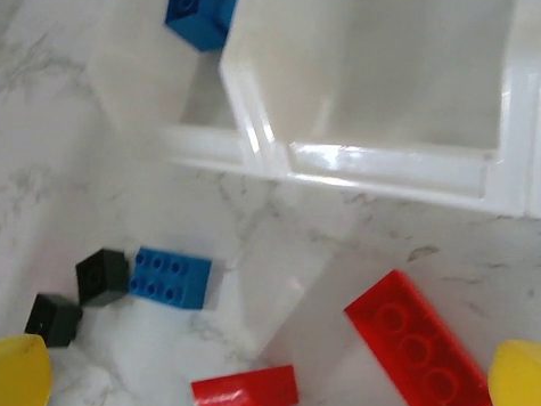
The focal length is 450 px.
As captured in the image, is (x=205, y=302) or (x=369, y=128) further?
(x=205, y=302)

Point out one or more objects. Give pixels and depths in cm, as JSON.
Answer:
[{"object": "long red brick", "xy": [418, 354], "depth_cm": 19.3}]

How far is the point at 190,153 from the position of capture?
0.269 m

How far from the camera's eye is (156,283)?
0.909ft

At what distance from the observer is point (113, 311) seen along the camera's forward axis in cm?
32.4

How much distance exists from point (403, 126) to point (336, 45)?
2.59 inches

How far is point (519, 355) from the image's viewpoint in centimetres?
8.4

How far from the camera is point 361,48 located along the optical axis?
260mm

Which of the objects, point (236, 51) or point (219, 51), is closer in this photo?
point (236, 51)

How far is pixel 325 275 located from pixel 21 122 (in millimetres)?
378

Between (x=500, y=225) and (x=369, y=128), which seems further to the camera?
(x=369, y=128)

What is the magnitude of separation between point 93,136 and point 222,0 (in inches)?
6.68

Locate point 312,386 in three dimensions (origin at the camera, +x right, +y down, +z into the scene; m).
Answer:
(0.022, 0.095, 0.235)

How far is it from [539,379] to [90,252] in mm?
332

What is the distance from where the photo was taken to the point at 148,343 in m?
0.300

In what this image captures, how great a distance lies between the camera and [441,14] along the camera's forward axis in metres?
0.239

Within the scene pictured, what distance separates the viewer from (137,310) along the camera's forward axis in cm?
31.2

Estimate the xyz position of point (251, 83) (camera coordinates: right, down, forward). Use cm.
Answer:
(-0.9, -5.5, 20.6)
